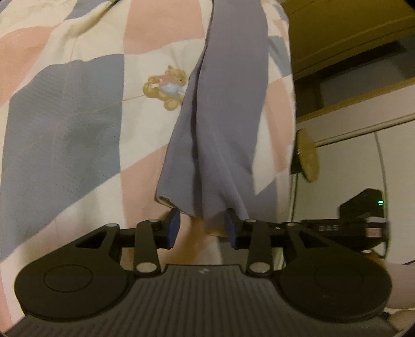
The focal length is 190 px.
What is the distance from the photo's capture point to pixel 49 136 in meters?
0.118

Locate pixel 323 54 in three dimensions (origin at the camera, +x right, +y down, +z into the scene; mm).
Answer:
(1216, -1111, 1437)

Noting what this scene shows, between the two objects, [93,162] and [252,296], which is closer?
[252,296]

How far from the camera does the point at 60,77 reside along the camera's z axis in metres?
0.128

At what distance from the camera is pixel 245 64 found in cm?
30.4

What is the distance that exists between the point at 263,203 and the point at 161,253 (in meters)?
0.161

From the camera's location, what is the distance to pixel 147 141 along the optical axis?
0.179 meters

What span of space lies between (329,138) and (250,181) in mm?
1140

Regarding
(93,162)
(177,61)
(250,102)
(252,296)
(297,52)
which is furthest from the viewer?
(297,52)

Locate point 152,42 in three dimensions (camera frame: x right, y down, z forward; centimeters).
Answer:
(-6.7, -15.9, 21.0)

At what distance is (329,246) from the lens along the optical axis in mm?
65

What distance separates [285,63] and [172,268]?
1.722ft

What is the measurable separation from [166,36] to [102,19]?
98 mm

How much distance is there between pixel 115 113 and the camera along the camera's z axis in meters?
0.164

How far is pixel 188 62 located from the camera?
23.7 cm

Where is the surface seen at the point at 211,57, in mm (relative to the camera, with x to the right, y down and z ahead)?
(11, -158, 254)

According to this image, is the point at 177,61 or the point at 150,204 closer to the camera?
the point at 150,204

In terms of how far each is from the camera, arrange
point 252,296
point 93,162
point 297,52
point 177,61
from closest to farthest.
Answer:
point 252,296 → point 93,162 → point 177,61 → point 297,52

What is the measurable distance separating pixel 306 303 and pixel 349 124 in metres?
1.333

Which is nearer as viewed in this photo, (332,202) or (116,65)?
(116,65)

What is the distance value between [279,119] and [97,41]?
315 millimetres

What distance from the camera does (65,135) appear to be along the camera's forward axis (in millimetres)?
128

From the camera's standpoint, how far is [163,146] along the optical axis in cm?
18.9
